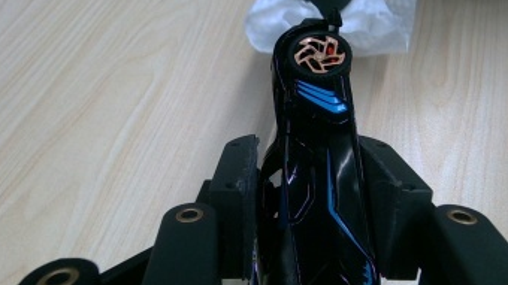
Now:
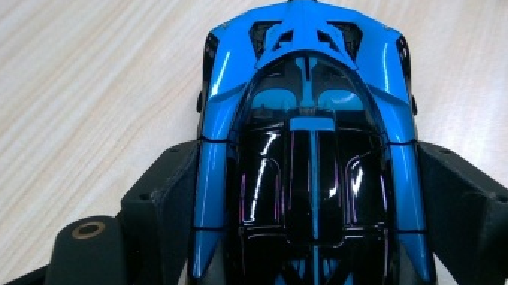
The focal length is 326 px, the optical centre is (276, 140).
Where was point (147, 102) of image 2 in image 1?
[47, 134]
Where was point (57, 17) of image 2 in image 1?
out of view
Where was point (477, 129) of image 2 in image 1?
hidden
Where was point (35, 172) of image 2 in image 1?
out of view
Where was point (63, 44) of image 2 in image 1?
out of view
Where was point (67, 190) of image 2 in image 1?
out of view
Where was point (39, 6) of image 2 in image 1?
out of view
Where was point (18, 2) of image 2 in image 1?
out of view
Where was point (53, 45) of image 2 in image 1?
out of view
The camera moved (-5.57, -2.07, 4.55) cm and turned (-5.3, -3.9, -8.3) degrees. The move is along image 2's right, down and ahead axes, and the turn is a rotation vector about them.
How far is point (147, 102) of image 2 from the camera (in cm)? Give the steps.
Match in image 1: (47, 134)
Lens distortion: small
Corrected for the turn = (47, 134) rotated by (5.3, 3.9, 8.3) degrees = (82, 74)
Shift in x = 82 - 147 = -65 px
Pixels from centre = 82 - 276 = -194 px
Depth = (focal length × move right - pixels from centre × move ahead) / shift = (326 × (-5.57) - (-194) × 4.55) / (-65) = (-1815.82 - (-882.7)) / (-65) = -933.12 / (-65) = 14.4 cm
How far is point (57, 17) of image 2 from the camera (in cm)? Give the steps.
Match in image 1: out of view, so can't triangulate
Estimated depth ≈ 16.1 cm
